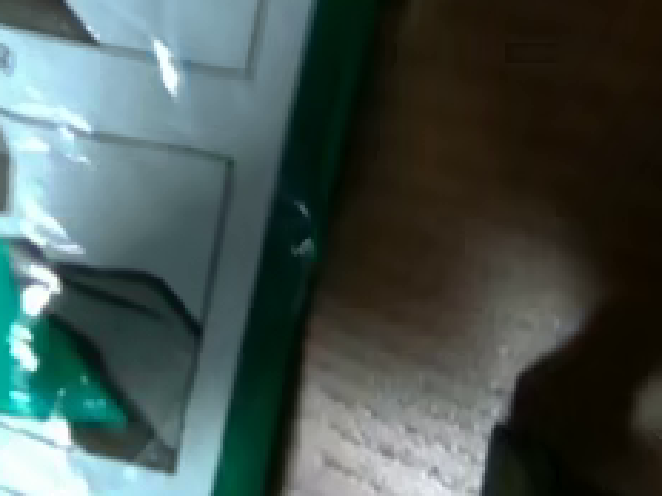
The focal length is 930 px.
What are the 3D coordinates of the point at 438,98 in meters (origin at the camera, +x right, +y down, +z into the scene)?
(0.010, -0.015, 0.095)

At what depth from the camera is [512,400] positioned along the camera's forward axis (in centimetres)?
10.3

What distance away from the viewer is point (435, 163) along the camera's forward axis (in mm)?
97

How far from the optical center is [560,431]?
102 mm

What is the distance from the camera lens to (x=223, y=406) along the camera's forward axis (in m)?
0.106

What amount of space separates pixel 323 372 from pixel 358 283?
12 millimetres

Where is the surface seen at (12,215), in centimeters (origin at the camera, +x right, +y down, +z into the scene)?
(-3.7, -0.4, 10.3)

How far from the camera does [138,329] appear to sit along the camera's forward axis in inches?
4.06

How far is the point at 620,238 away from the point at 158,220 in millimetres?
46

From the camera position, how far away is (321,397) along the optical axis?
0.112 m

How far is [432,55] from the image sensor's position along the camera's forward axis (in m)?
0.094

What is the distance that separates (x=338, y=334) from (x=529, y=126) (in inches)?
1.28

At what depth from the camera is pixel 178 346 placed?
4.06 inches

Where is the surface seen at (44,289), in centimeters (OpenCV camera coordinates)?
(-3.3, 0.5, 10.4)

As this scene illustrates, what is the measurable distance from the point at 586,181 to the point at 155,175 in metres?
0.043

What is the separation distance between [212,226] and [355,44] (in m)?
0.024

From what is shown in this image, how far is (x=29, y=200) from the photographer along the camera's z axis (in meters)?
0.101
